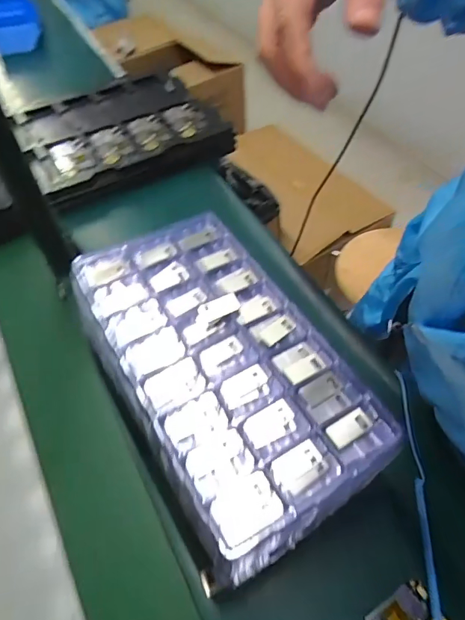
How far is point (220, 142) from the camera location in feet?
2.967

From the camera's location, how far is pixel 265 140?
1.462m

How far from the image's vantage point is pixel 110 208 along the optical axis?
82.2cm

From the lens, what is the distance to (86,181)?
31.97 inches

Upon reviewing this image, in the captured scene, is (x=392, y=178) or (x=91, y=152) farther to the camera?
(x=392, y=178)

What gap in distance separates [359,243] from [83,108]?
0.750 metres

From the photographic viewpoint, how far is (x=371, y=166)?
5.385ft

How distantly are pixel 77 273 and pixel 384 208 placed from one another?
1.011m

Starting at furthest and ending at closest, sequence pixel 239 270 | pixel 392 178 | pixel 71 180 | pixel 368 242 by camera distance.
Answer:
pixel 392 178 → pixel 368 242 → pixel 71 180 → pixel 239 270

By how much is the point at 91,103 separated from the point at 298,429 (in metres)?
0.904

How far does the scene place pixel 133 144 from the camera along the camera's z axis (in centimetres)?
88.5

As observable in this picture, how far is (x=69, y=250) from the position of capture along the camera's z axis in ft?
2.210

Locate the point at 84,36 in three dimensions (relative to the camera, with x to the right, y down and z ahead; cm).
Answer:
(-47.1, -86.6, 138.9)

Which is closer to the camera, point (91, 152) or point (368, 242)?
point (91, 152)

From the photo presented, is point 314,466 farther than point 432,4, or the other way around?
point 314,466

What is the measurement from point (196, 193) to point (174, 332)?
44.6 cm

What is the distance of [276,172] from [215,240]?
2.925 feet

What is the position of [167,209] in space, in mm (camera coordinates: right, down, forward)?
(-128, -197, 859)

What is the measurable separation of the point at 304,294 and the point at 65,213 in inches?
17.76

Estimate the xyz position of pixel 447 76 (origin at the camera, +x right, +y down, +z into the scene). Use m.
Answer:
(0.675, -0.734, 1.376)

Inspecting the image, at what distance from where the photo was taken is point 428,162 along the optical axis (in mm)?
1638

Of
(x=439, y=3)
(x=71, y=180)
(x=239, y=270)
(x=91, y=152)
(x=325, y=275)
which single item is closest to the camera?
(x=439, y=3)

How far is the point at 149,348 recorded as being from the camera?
49.0cm
